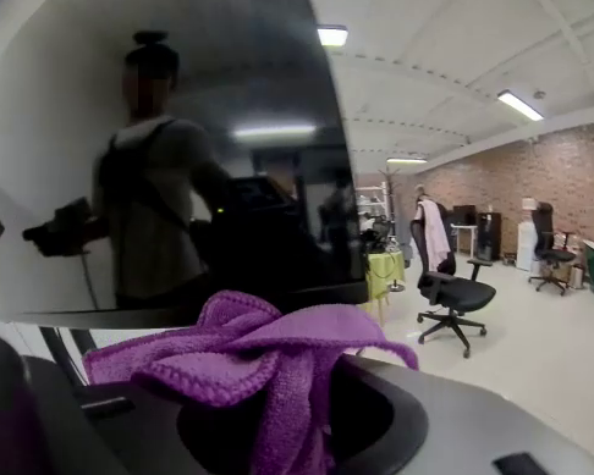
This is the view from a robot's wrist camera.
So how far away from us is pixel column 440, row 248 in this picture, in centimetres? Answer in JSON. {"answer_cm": 128.6}
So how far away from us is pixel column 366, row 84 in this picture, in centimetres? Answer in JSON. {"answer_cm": 222.7}
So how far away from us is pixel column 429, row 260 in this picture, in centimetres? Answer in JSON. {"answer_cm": 132.4}
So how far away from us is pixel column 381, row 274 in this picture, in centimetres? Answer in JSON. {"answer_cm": 158.9}
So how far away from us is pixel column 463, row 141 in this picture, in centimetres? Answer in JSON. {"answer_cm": 338.7}
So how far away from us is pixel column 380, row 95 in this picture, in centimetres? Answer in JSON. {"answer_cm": 244.9}
